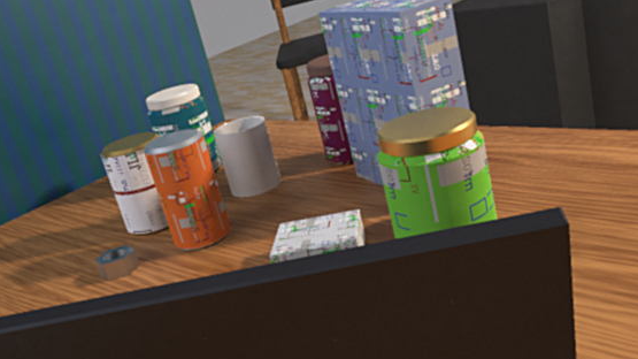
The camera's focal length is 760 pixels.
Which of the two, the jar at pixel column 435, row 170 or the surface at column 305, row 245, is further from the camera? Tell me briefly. The more distant is the surface at column 305, row 245.
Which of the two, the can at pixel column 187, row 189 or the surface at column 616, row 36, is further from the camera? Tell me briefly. The more distant is the surface at column 616, row 36.
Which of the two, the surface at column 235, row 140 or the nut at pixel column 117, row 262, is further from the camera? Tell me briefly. The more distant is the surface at column 235, row 140.
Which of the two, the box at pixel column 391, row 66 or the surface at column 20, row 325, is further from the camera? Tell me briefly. The more distant is the box at pixel column 391, row 66.
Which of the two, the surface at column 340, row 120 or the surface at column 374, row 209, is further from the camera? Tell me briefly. The more distant is the surface at column 340, row 120.
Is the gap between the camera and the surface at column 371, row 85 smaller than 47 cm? No
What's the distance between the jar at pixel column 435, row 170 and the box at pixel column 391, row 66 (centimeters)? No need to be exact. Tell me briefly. I get 22 cm.
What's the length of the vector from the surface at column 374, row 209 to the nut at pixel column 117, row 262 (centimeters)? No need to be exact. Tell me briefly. roughly 28 cm
